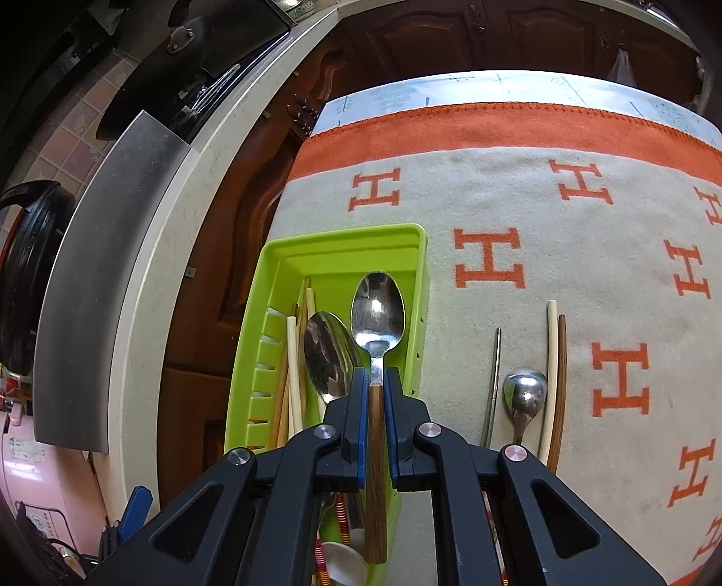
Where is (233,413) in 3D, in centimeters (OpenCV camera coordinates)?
(-9.4, 6.9, 15.9)

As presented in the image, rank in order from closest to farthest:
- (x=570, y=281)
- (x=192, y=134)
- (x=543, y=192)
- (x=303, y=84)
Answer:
(x=570, y=281) < (x=543, y=192) < (x=192, y=134) < (x=303, y=84)

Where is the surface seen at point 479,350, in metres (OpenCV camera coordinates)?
(0.063, 0.025, 0.157)

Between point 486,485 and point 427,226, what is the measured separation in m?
0.173

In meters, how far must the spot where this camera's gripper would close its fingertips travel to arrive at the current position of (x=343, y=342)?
0.042

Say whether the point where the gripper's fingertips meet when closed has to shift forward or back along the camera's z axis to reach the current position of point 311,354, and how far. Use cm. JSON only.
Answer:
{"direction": "forward", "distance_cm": 3.9}

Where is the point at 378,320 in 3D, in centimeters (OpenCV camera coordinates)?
(0.2, 0.5, 14.3)

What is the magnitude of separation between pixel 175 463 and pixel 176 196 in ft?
0.865

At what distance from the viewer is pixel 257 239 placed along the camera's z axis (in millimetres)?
321

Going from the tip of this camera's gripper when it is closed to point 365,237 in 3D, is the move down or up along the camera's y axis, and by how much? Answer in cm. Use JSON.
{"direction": "up", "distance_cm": 7.9}

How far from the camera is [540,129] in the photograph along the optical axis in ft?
0.587

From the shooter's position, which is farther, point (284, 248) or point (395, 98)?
point (395, 98)

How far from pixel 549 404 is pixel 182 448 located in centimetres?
32.2

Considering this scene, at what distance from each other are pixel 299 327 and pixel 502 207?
6.83 inches

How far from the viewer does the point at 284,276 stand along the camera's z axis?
20.3 cm

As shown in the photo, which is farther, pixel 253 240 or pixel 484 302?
pixel 253 240

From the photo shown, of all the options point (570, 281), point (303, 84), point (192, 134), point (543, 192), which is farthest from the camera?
point (303, 84)

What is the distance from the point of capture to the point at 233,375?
164mm

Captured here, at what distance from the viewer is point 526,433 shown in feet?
0.428

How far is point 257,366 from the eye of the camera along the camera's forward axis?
7.12 inches

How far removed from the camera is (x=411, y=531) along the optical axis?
0.135 metres

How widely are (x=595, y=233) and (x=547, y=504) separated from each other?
179mm

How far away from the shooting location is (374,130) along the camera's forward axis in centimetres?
25.3

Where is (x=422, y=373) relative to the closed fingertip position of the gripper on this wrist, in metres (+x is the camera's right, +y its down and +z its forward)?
(0.029, 0.003, 0.037)

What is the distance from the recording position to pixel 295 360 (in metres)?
0.188

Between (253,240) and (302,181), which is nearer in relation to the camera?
(302,181)

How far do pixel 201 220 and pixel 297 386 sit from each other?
0.596ft
